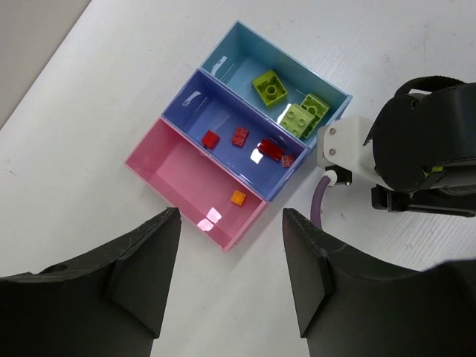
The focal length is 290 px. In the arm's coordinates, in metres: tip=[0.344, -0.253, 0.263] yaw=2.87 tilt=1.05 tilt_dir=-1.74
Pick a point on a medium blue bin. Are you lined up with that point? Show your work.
Medium blue bin: at (243, 55)
Going straight down, the gripper lands at: (269, 221)
Error right in the image ≈ -0.030 m
Error up in the image ≈ 0.229 m
Image right, in the arm's axes = (cos(yaw), sin(yaw)) = (cos(2.87), sin(2.87)) = (-0.963, 0.268)
Image up, in the arm's axes = (-sin(yaw), cos(yaw)) = (-0.268, -0.963)
Move = error right × image right + error up × image up = -0.030 × (-0.963, 0.268) + 0.229 × (-0.268, -0.963) = (-0.032, -0.229) m
New position = tip + move = (0.344, -0.253) + (-0.032, -0.229) = (0.312, -0.482) m
Length of the move = √((-0.032)² + (-0.229)²) = 0.231 m
Lined up (within 0.02 m)? 0.231 ≥ 0.02, so no
